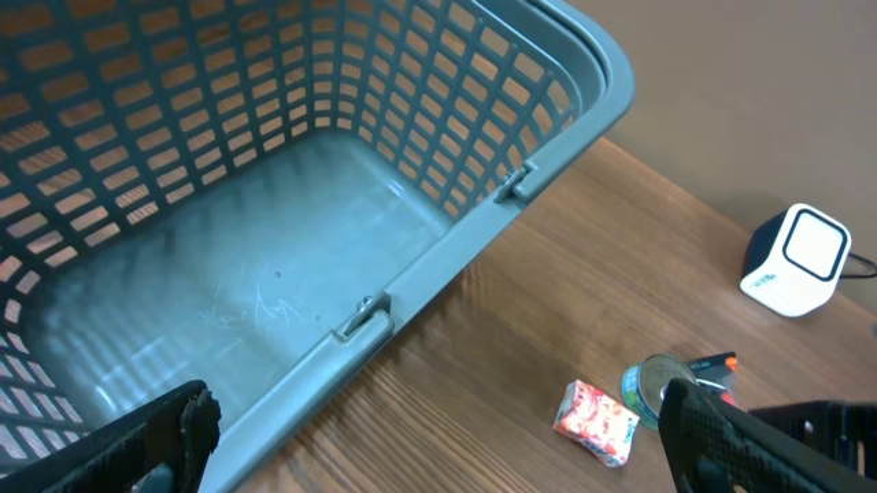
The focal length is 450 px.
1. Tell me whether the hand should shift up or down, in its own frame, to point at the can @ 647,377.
It's down in the gripper's frame.
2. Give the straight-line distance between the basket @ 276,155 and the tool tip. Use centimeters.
The gap is 44.7 centimeters.
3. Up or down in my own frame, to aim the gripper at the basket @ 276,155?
It's down.
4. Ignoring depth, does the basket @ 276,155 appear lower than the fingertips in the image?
No.
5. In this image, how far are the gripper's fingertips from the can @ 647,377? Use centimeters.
Looks like 43.9 centimeters.
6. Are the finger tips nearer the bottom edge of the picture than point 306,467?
No.
